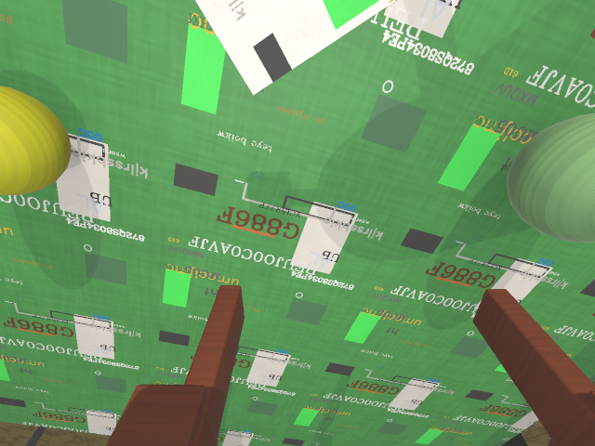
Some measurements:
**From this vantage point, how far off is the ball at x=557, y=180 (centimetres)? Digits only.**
14.2

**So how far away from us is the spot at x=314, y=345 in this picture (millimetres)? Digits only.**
286

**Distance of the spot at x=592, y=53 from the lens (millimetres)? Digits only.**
158

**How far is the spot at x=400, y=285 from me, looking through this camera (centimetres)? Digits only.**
24.5

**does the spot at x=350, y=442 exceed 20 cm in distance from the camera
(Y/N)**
Y.

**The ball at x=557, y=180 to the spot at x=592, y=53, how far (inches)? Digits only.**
3.2

